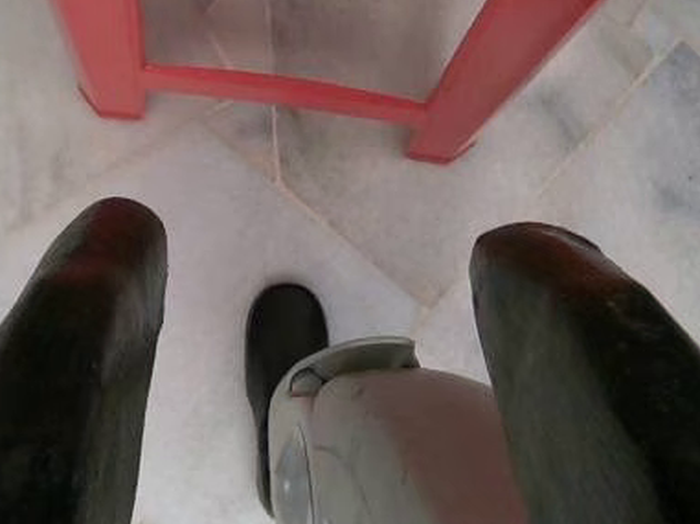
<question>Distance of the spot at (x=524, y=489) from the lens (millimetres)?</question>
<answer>The depth is 92 mm.</answer>
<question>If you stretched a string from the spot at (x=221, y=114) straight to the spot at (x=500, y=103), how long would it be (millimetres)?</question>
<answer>Roughly 258 mm in a straight line.</answer>
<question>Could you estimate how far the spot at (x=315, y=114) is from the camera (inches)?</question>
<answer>25.5 in or so.</answer>
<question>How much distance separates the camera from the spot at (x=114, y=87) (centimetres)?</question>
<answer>Somewhere near 52.4 cm.</answer>
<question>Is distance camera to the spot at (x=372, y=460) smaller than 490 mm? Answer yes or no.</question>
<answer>yes</answer>
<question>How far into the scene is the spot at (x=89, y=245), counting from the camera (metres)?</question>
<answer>Approximately 0.081 m.</answer>
